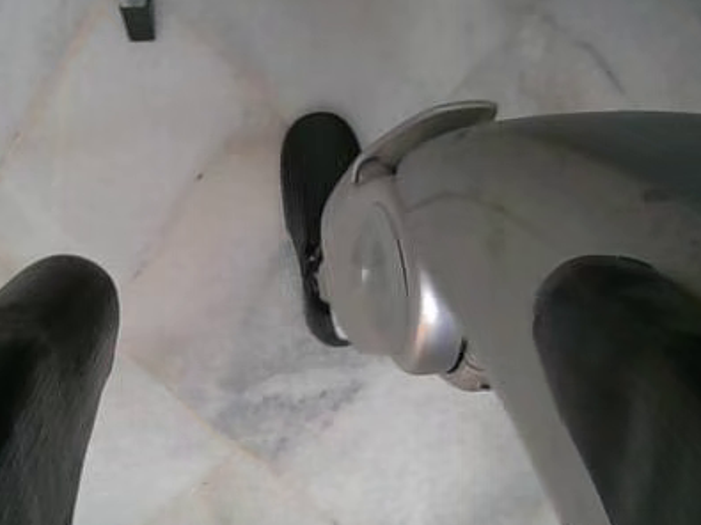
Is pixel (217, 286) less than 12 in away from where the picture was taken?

No

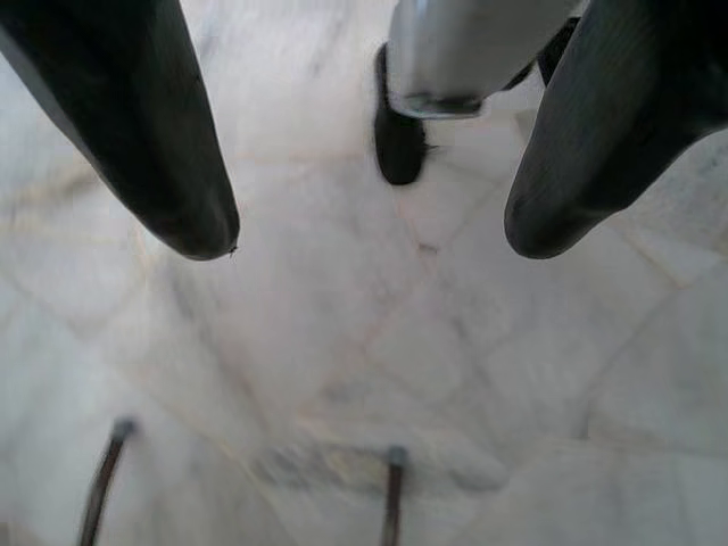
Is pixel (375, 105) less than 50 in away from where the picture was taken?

Yes

